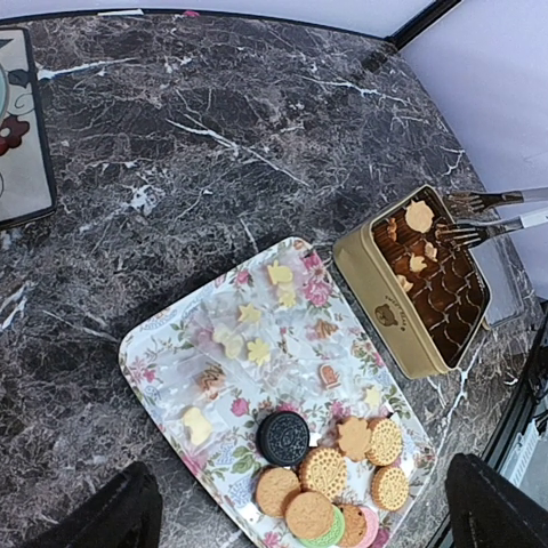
Seen from the camera, would moving leftward make the gripper's sideways miss of the golden cookie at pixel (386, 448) worse?
Answer:
Yes.
If the wrist camera were remounted upside down, on which side of the golden cookie would the gripper show up in its photos, right or left?
Answer:
Right.
